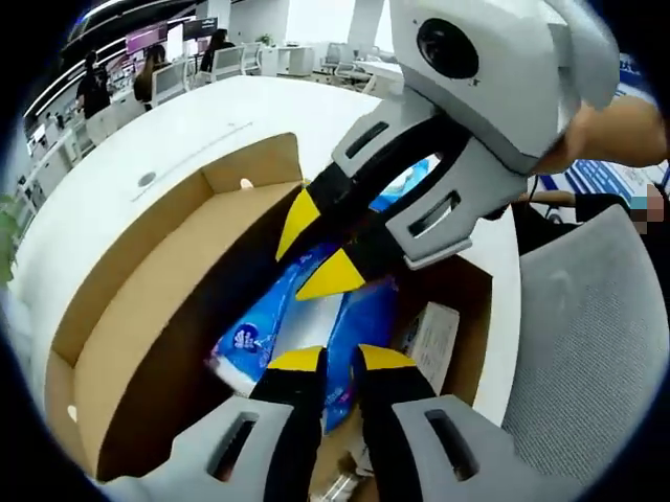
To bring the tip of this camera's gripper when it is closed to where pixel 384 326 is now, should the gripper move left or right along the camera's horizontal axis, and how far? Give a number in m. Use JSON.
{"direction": "right", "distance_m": 0.030}

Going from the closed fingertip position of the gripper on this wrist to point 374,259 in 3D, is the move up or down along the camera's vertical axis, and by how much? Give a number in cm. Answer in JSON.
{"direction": "up", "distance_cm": 4.6}

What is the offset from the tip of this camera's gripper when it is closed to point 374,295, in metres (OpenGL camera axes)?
(0.023, 0.021, -0.015)

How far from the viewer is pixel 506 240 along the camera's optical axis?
29.3 centimetres

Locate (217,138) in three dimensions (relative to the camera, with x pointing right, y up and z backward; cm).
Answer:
(-23.9, 21.2, -33.6)

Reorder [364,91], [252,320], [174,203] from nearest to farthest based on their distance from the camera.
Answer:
[252,320]
[174,203]
[364,91]

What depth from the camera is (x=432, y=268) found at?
5.70 inches

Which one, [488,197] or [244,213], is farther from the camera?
[244,213]

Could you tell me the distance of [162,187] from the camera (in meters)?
0.246

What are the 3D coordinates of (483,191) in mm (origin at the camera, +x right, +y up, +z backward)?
(55, 22, -71)

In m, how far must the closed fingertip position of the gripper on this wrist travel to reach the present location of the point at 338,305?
0.017

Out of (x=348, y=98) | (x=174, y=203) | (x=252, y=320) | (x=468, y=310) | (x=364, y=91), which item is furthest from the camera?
(x=364, y=91)

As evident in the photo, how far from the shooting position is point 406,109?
87 mm

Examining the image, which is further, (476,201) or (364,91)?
(364,91)

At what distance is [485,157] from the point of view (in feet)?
0.223

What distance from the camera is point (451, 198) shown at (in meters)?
0.082

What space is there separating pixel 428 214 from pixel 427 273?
0.247 feet

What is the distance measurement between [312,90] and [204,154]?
47.1 centimetres

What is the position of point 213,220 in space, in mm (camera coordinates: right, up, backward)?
(-104, 23, -156)

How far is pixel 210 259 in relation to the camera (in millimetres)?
105

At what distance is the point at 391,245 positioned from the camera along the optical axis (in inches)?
3.72

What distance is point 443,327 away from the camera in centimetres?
12.7

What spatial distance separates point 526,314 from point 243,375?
34.1cm

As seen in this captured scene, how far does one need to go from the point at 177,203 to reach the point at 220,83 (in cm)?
87.3

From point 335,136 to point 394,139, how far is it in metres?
0.333

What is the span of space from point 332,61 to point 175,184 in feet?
14.340

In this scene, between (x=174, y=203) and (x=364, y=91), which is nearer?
(x=174, y=203)
